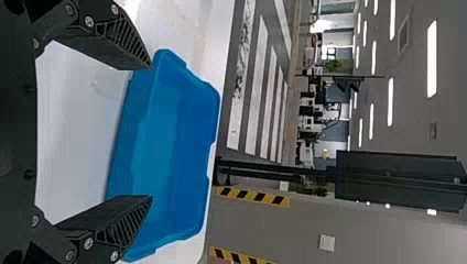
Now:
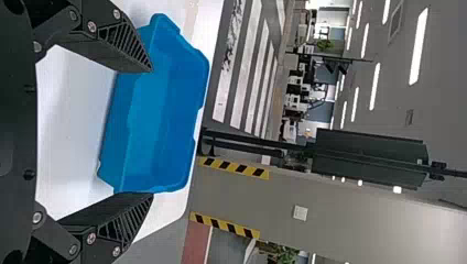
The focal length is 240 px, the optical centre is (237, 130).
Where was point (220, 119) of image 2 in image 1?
[235, 146]
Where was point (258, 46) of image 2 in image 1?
[267, 72]
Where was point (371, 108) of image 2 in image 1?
[390, 124]
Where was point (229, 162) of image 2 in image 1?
[247, 191]
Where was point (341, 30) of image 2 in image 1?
[348, 49]
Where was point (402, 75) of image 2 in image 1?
[419, 88]
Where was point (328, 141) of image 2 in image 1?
[350, 163]
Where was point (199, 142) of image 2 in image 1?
[215, 173]
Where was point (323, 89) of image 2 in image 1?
[336, 108]
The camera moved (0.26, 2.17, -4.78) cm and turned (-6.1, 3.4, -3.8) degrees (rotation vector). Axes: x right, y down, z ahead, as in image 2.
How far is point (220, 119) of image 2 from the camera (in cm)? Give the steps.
Match in image 1: (235, 146)
Lens distortion: small
Without the rotation = (235, 146) rotated by (6.1, -3.4, 3.8) degrees = (221, 120)
Parallax in x = 221 - 220 = 1 px, too small to triangulate
Depth ≈ 319.5 cm
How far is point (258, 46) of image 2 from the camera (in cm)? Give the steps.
Match in image 1: (267, 72)
Lens distortion: small
Without the rotation = (267, 72) rotated by (6.1, -3.4, 3.8) degrees = (258, 46)
Parallax in x = 258 - 258 = 0 px, too small to triangulate
Depth ≈ 437.9 cm
